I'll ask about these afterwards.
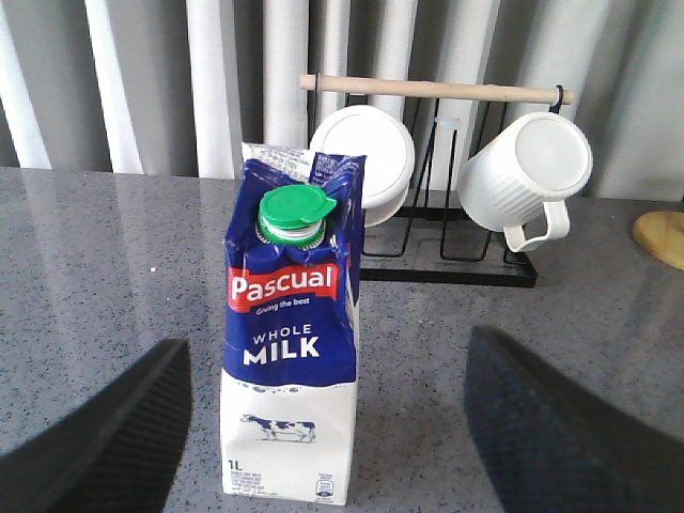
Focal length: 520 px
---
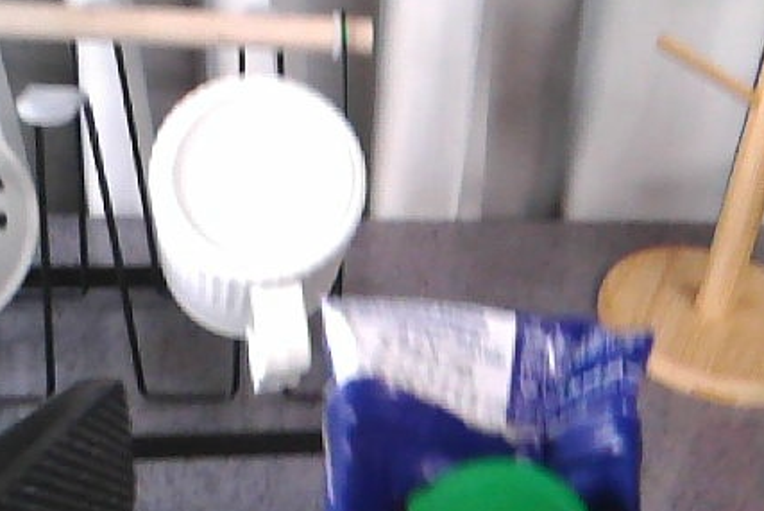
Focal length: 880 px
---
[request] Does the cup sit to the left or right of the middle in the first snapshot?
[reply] right
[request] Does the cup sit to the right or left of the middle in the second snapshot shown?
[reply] left
